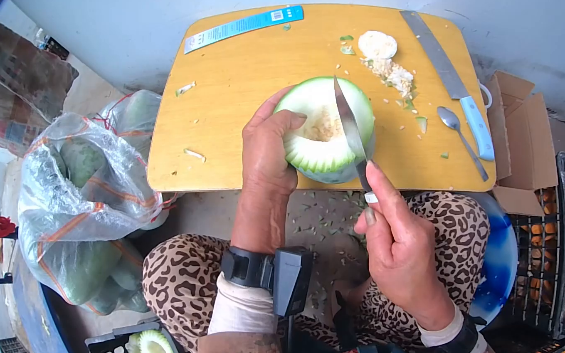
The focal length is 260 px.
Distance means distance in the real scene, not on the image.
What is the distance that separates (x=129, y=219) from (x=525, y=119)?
0.949 metres

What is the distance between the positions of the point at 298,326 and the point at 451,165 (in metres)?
0.352

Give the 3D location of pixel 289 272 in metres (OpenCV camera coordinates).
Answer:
(0.005, 0.088, 0.224)

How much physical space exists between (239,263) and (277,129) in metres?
0.134

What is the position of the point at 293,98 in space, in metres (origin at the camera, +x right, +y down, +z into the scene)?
(0.010, -0.089, 0.283)

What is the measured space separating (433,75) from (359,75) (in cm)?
13.7

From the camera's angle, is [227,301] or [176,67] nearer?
[227,301]

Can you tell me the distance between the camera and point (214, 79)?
1.414 ft

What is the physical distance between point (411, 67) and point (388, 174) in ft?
0.686

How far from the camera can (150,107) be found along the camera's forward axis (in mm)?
575

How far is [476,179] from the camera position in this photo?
0.316 metres

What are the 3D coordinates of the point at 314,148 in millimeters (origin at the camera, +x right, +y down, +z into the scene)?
(32, -28, 254)

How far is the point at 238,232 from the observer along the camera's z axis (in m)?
0.253

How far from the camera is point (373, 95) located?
37.8cm

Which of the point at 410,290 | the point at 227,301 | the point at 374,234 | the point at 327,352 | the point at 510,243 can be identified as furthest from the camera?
the point at 510,243

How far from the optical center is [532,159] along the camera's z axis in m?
0.401

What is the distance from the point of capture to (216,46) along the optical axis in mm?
454

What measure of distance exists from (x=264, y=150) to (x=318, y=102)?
0.305ft

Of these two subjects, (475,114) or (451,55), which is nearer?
(475,114)

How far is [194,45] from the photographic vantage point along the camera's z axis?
0.461m

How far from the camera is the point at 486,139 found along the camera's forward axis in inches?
12.18

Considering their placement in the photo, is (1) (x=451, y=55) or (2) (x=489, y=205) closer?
(1) (x=451, y=55)

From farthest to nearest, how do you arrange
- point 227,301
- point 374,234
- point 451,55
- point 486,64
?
point 486,64, point 451,55, point 227,301, point 374,234
